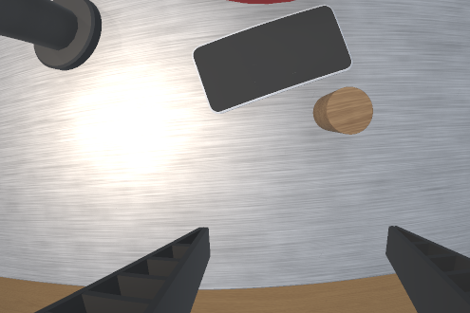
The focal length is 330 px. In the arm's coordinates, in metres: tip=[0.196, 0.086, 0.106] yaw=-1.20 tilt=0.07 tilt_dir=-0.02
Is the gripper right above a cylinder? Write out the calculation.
Cylinder: at (344, 111)
Where the gripper would land: (282, 173)
Offset right in the picture ≈ 0.045 m
Offset up in the picture ≈ 0.062 m
Picture right, in the arm's axes = (cos(yaw), sin(yaw)) = (cos(-1.20), sin(-1.20)) = (0.362, -0.932)
Picture up, in the arm's axes = (-sin(yaw), cos(yaw)) = (0.932, 0.362)
Move = offset right × picture right + offset up × picture up = 0.045 × (0.362, -0.932) + 0.062 × (0.932, 0.362) = (0.074, -0.019) m
Goal = tip + move = (0.196, 0.086) + (0.074, -0.019) = (0.270, 0.067) m
Distance to move = √(0.074² + (-0.019)²) = 0.076 m
Lined up (within 0.02 m)? 0.076 ≥ 0.02, so no
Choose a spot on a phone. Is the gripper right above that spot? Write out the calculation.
Phone: at (272, 58)
Where the gripper would land: (282, 173)
Offset right in the picture ≈ -0.010 m
Offset up in the picture ≈ 0.117 m
Picture right, in the arm's axes = (cos(yaw), sin(yaw)) = (cos(-1.20), sin(-1.20)) = (0.362, -0.932)
Picture up, in the arm's axes = (-sin(yaw), cos(yaw)) = (0.932, 0.362)
Move = offset right × picture right + offset up × picture up = -0.010 × (0.362, -0.932) + 0.117 × (0.932, 0.362) = (0.105, 0.052) m
Goal = tip + move = (0.196, 0.086) + (0.105, 0.052) = (0.301, 0.138) m
Distance to move = √(0.105² + 0.052²) = 0.117 m
Lined up (within 0.02 m)? 0.117 ≥ 0.02, so no
